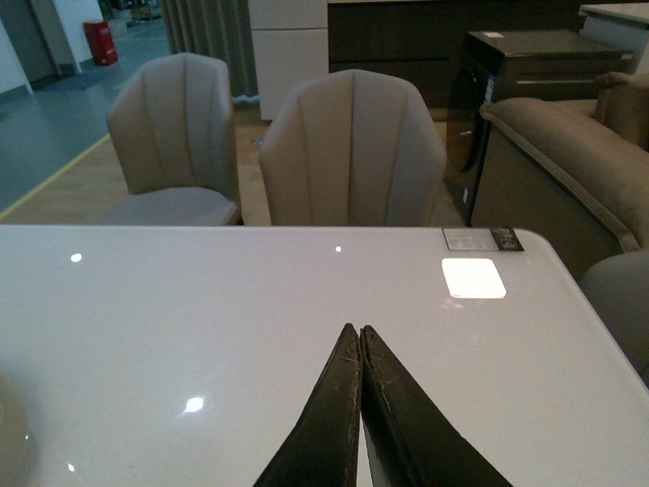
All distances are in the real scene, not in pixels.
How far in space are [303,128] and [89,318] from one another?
0.624 metres

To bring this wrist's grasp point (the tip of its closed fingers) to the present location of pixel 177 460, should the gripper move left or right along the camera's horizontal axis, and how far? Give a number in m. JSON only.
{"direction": "left", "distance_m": 0.162}

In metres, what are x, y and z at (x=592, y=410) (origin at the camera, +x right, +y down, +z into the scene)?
(0.317, 0.192, 0.473)

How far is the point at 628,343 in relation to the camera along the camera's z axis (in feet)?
1.933

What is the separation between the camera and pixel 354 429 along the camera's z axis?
0.068 m

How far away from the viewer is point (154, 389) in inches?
19.49

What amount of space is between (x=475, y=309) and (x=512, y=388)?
139 millimetres

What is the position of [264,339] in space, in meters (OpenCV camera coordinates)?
(-0.085, 0.127, 0.564)

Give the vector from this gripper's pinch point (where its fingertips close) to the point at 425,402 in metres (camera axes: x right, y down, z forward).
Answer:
(0.011, 0.006, -0.027)

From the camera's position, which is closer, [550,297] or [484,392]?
[484,392]

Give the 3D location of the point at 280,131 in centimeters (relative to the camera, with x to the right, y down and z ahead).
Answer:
(-10.4, -27.5, 95.1)

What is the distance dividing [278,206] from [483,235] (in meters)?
0.471

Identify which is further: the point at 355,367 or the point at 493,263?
the point at 493,263

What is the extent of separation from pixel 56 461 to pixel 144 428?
0.088 meters

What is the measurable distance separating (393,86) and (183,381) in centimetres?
79.5

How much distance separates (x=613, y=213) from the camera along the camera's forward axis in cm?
100.5

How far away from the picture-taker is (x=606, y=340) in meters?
0.558

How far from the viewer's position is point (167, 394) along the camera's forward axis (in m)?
0.489

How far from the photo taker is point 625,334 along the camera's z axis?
59.3cm

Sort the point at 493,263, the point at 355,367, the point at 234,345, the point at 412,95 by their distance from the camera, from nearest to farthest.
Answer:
the point at 355,367 → the point at 234,345 → the point at 493,263 → the point at 412,95

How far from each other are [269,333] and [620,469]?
17.00 inches

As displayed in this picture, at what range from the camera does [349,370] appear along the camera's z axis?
0.267 feet

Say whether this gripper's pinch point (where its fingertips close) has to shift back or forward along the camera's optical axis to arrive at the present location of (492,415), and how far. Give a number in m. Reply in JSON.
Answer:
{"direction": "forward", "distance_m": 0.368}

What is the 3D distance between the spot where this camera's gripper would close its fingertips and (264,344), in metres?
0.476

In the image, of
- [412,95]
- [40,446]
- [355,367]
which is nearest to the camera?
[355,367]

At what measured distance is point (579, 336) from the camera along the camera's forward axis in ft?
1.852
